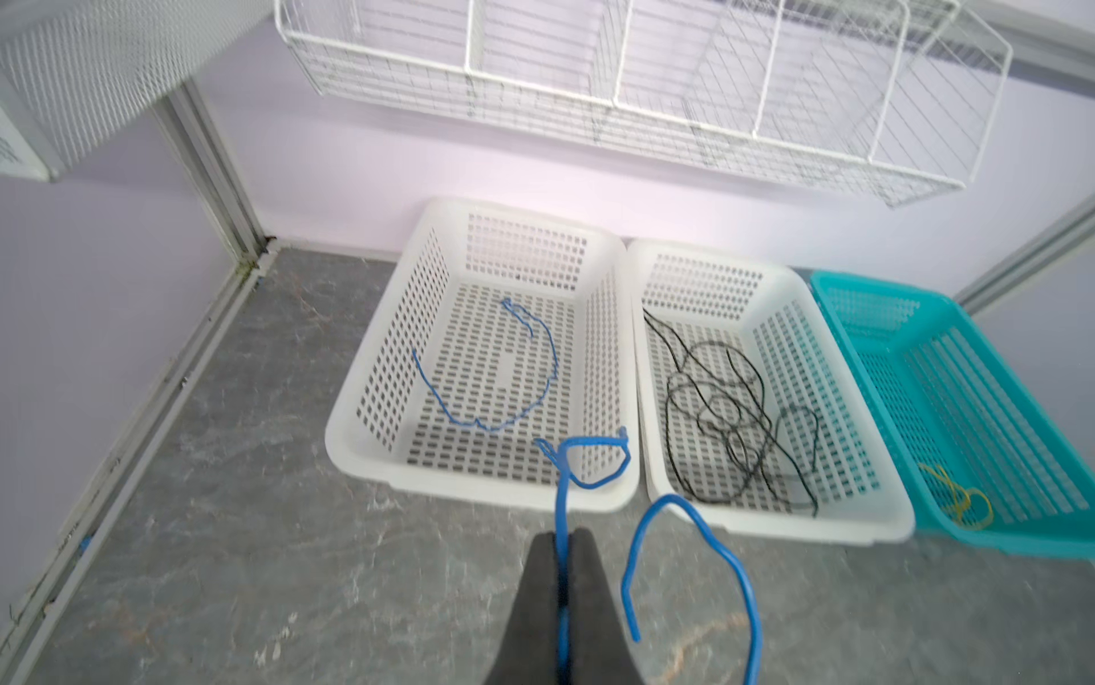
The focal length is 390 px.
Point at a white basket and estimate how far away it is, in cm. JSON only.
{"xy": [485, 253], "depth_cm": 54.6}
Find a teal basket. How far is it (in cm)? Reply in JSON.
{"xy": [960, 419], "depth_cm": 55.8}
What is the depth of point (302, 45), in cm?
25.5
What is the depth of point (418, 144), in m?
0.476
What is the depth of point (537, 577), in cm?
7.6
